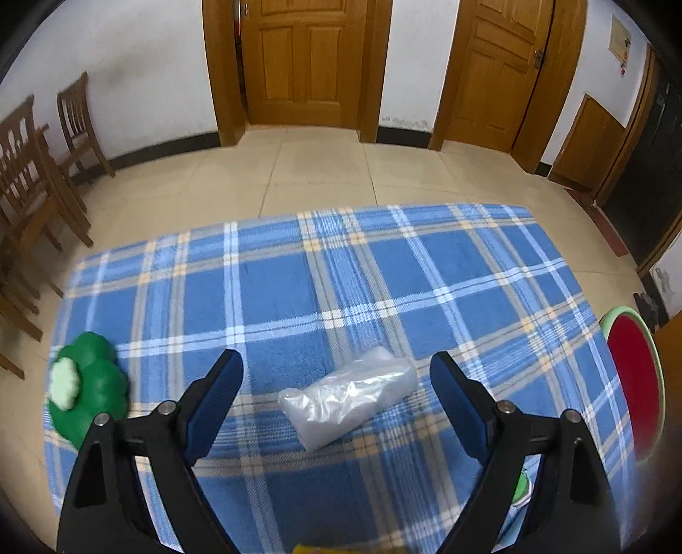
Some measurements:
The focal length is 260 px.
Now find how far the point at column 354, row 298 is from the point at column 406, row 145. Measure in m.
1.617 m
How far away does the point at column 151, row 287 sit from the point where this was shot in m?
0.181 m
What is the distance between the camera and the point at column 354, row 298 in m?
0.184 m
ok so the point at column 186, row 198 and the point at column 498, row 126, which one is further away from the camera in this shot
The point at column 498, row 126
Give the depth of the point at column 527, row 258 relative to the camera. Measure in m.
0.217 m
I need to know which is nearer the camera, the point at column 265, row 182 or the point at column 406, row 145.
The point at column 265, row 182
